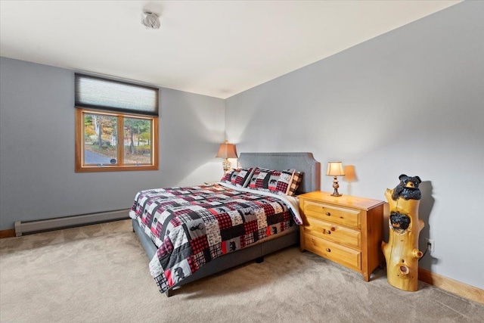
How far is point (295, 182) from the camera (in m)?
3.049
